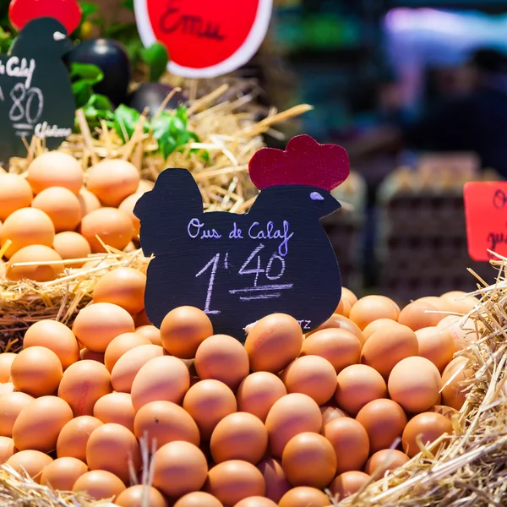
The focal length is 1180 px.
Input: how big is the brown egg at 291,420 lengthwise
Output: 53 millimeters.
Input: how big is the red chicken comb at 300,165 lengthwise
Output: 97 millimeters.
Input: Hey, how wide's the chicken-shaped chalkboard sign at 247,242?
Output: 194 millimeters.
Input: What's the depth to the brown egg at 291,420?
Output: 1040 millimeters.
